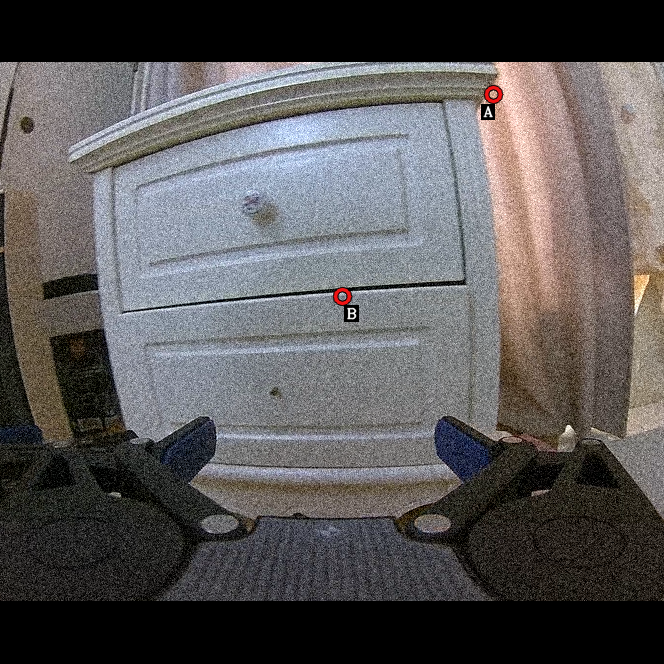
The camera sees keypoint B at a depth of 35.7 centimetres.
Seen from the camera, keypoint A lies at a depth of 71.7 centimetres.
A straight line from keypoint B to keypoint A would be 79.4 centimetres long.
